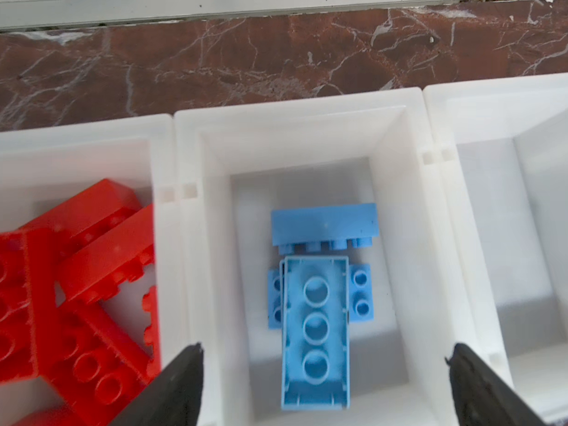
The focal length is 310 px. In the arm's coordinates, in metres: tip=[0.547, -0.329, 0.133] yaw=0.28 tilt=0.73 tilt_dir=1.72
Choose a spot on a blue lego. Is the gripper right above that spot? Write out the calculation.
Blue lego: at (316, 333)
Going straight down, the gripper lands at: (309, 331)
Offset right in the image ≈ 0.005 m
Offset up in the image ≈ -0.001 m
Image right, in the arm's axes = (cos(yaw), sin(yaw)) = (cos(0.28), sin(0.28)) = (0.961, 0.276)
Image up, in the arm's axes = (-sin(yaw), cos(yaw)) = (-0.276, 0.961)
Move = offset right × image right + offset up × image up = 0.005 × (0.961, 0.276) + (-0.001) × (-0.276, 0.961) = (0.005, 0.000) m
Target = tip + move = (0.547, -0.329) + (0.005, 0.000) = (0.552, -0.329) m
Length of the move = √(0.005² + 0.000²) = 0.005 m
Lined up (within 0.02 m)? 0.005 < 0.02, so yes
